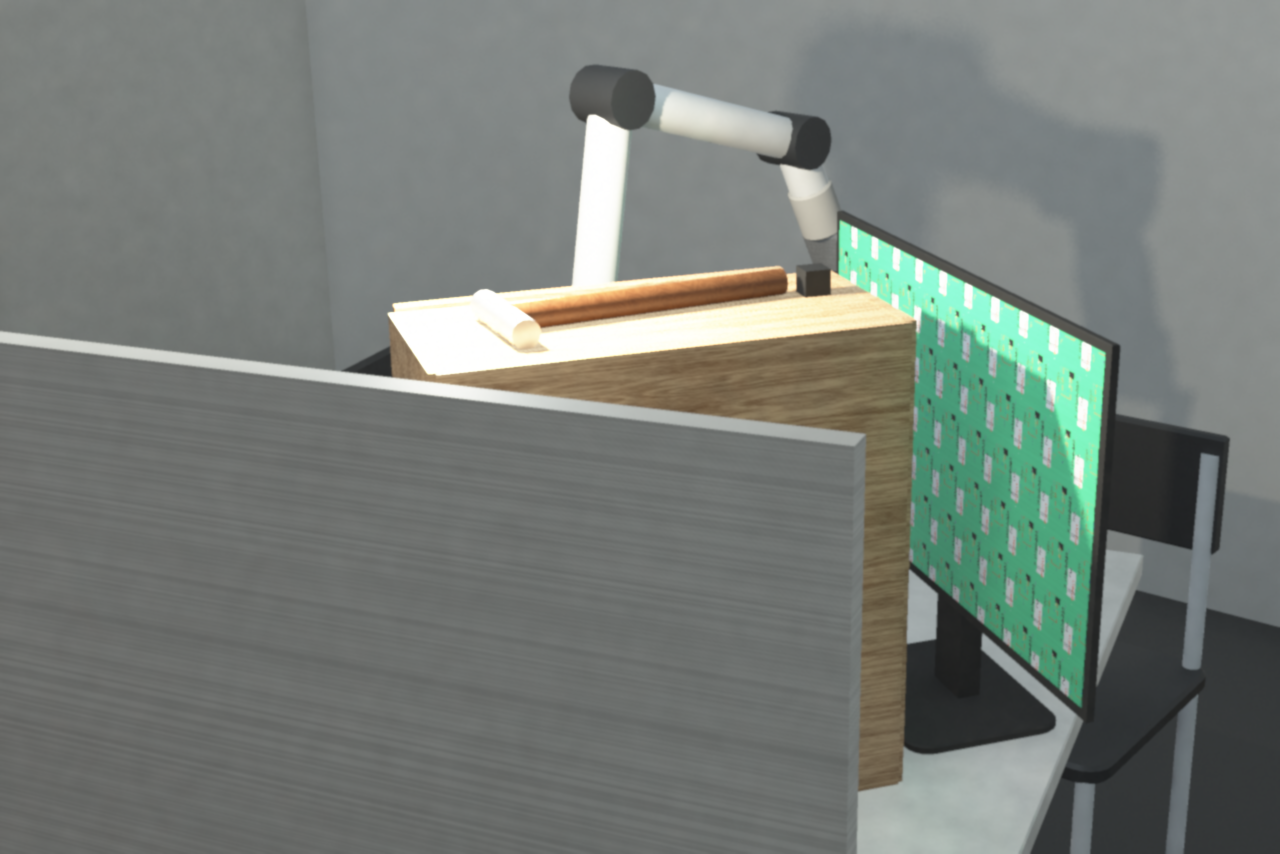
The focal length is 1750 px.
Please tell me the depth of the monitor at (997, 493) as seen from the camera. Report lengths in metres. Just the number.
1.68
i need the depth for the spot at pixel (223, 207)
Report lengths in metres. Just the number.
5.37
Of the spot at pixel (965, 630) and the hammer at (619, 303), which one is farther from the camera?
spot at pixel (965, 630)
Say which is more distant from the camera: the spot at pixel (255, 88) or the block at (813, 280).
spot at pixel (255, 88)
How far does the camera sit from the spot at pixel (1091, 321), in metres? Just the number.
4.06
